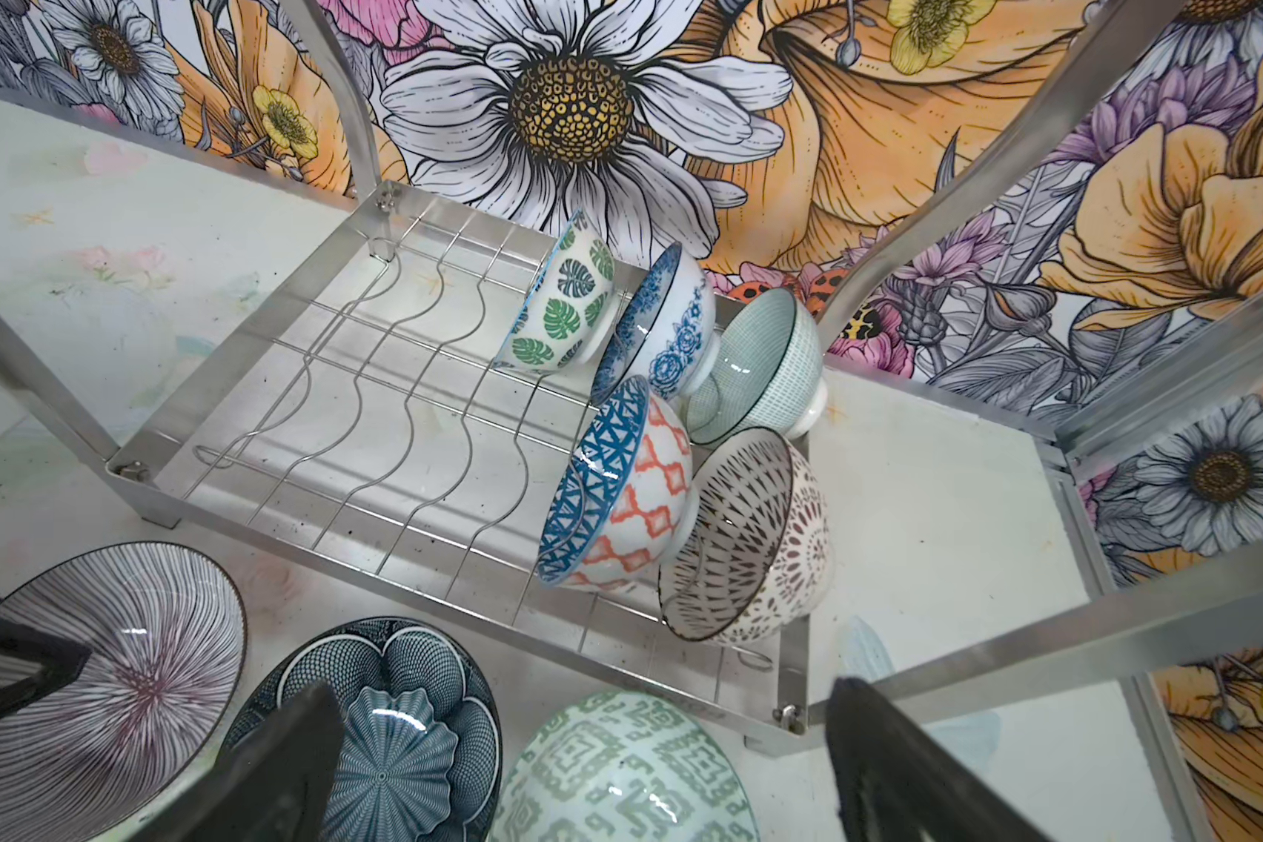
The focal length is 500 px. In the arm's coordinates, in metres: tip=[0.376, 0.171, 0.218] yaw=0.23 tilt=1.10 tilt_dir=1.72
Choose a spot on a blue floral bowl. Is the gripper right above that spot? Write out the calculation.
Blue floral bowl: at (422, 757)
Where the gripper would land: (526, 765)
Offset right in the image ~ -0.048 m
Offset up in the image ~ 0.005 m
Image right, in the arm's axes = (cos(yaw), sin(yaw)) = (cos(0.23), sin(0.23)) = (0.974, 0.228)
Image up, in the arm's axes = (-sin(yaw), cos(yaw)) = (-0.228, 0.974)
Move = offset right * image right + offset up * image up = -0.048 * (0.974, 0.228) + 0.005 * (-0.228, 0.974) = (-0.048, -0.006) m
New position = tip + move = (0.376, 0.171) + (-0.048, -0.006) = (0.328, 0.165) m
Length of the move = sqrt((-0.048)**2 + (-0.006)**2) = 0.048 m
Lined up (within 0.02 m)? 0.048 >= 0.02, so no
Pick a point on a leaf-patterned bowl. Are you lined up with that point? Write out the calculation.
Leaf-patterned bowl: at (571, 302)
Where the gripper would land: (526, 765)
Offset right in the image ~ 0.011 m
Offset up in the image ~ 0.221 m
Image right, in the arm's axes = (cos(yaw), sin(yaw)) = (cos(0.23), sin(0.23)) = (0.974, 0.228)
Image up, in the arm's axes = (-sin(yaw), cos(yaw)) = (-0.228, 0.974)
Move = offset right * image right + offset up * image up = 0.011 * (0.974, 0.228) + 0.221 * (-0.228, 0.974) = (-0.040, 0.218) m
New position = tip + move = (0.376, 0.171) + (-0.040, 0.218) = (0.336, 0.389) m
Length of the move = sqrt((-0.040)**2 + 0.218**2) = 0.222 m
Lined up (within 0.02 m)? 0.222 >= 0.02, so no
